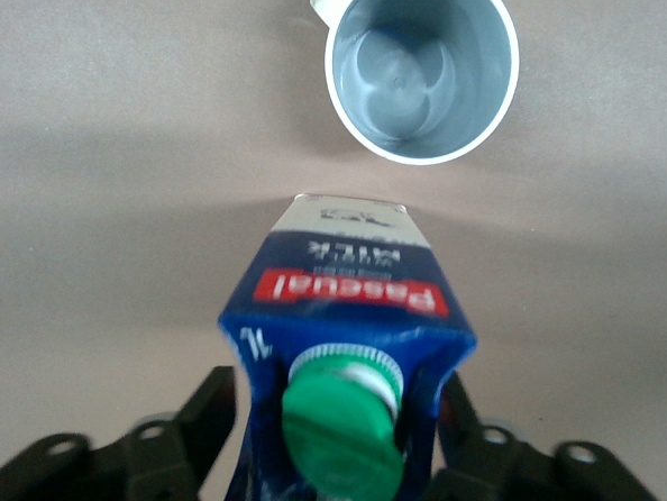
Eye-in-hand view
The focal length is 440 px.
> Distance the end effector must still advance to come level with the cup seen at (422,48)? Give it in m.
About 0.120 metres along the axis.
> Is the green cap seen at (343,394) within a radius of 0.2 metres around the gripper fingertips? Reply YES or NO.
YES
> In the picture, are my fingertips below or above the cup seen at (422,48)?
In the picture, the fingertips are below the cup seen at (422,48).
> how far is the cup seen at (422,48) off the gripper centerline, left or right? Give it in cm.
Just about 4.7 centimetres right.
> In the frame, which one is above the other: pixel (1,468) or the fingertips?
The fingertips appear above pixel (1,468) in the frame.
